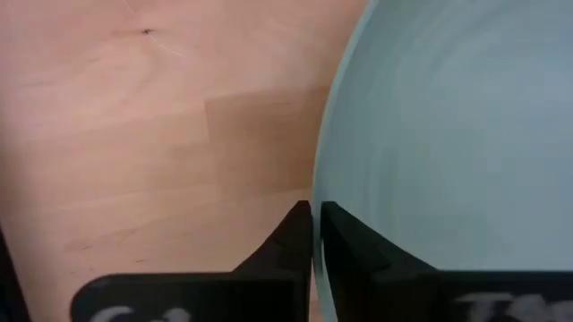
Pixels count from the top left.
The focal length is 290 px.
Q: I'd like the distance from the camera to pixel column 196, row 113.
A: Approximately 0.127 metres.
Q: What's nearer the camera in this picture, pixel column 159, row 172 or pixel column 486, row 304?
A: Pixel column 486, row 304.
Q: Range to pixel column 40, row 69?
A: Approximately 0.118 metres.
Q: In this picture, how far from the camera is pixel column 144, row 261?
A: Approximately 0.133 metres.
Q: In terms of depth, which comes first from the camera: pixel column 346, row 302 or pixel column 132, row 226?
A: Pixel column 346, row 302.
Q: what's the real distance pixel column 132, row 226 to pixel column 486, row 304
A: Approximately 0.136 metres.
